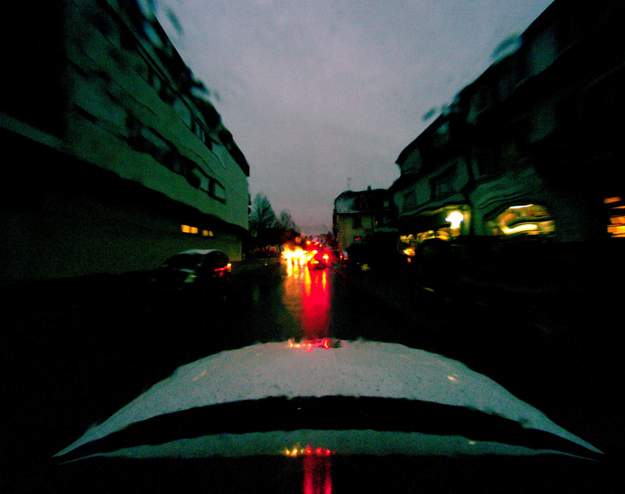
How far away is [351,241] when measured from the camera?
3401 centimetres

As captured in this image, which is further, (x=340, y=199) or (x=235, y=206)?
(x=340, y=199)

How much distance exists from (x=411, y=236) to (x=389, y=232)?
38.1ft

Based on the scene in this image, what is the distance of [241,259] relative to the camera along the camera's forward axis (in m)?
26.0

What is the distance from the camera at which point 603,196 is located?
7.50 meters

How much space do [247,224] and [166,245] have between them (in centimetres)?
1774

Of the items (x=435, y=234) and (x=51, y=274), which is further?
(x=435, y=234)

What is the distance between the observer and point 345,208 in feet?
114

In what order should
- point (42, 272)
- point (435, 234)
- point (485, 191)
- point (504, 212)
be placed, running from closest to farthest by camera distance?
point (42, 272)
point (504, 212)
point (485, 191)
point (435, 234)

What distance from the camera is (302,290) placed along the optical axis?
899 centimetres

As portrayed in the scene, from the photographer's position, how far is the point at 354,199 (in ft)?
119

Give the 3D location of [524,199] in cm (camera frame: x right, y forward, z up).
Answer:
(866, 964, 192)

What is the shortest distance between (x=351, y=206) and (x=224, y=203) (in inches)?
810

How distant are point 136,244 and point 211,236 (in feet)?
26.4

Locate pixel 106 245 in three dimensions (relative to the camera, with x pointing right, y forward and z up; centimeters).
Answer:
(-707, 853, 6)

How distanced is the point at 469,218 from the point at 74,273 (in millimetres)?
16705

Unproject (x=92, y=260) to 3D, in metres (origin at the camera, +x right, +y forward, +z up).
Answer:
(-7.02, 7.95, -0.42)

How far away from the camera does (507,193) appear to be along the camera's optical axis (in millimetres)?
10463

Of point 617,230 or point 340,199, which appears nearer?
point 617,230

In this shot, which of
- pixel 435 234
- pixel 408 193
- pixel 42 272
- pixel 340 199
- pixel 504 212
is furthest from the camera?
pixel 340 199

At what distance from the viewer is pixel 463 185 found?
13.3 metres

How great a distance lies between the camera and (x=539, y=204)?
357 inches

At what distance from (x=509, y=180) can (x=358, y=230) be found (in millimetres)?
23797
